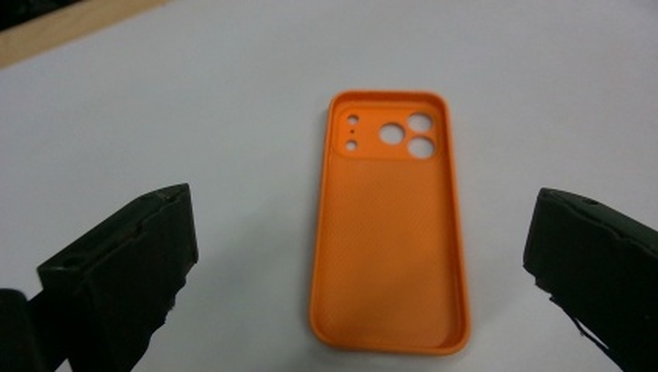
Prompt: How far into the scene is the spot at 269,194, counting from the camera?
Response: It's 20.2 cm away.

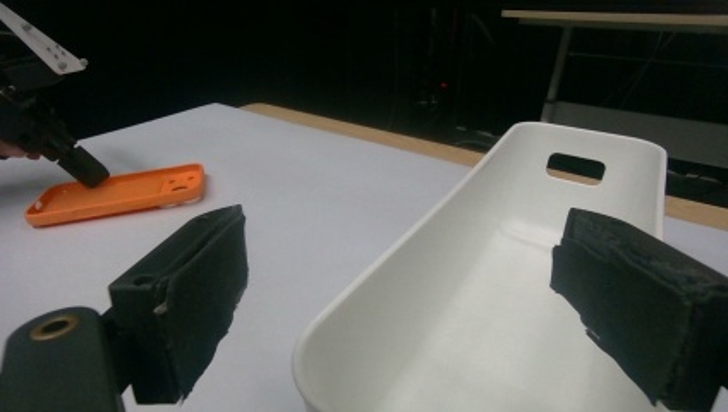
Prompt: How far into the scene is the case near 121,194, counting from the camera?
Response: It's 38.6 cm away.

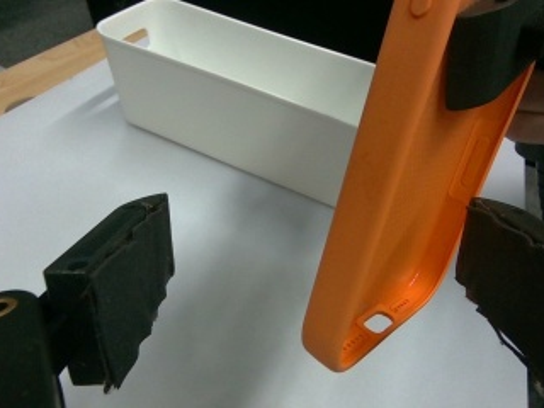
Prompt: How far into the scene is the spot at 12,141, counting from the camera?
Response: It's 34.3 cm away.

